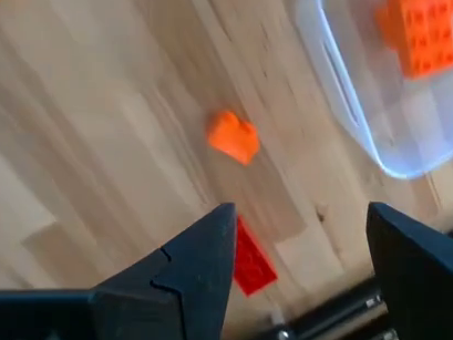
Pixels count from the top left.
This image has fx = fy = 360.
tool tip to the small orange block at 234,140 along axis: 140 mm
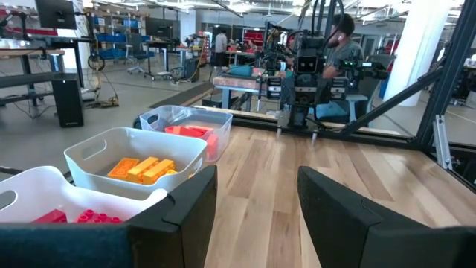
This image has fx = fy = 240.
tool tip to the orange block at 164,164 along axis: 293 mm
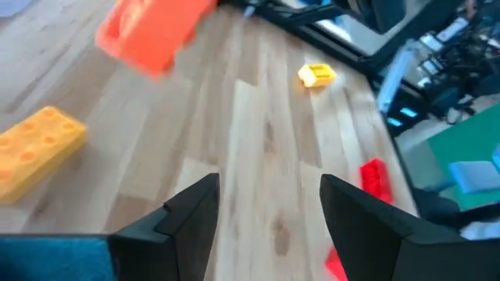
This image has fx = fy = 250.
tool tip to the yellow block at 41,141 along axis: 62 mm
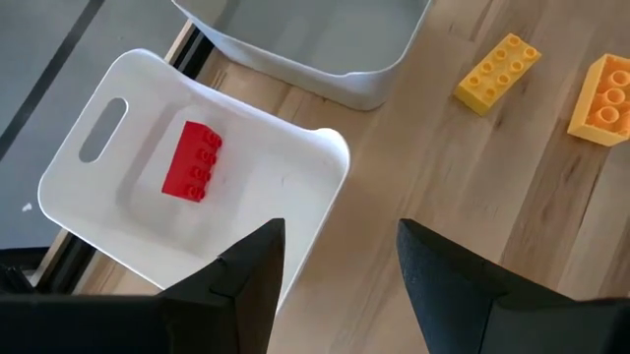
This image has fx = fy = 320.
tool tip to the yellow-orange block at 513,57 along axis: 181 mm
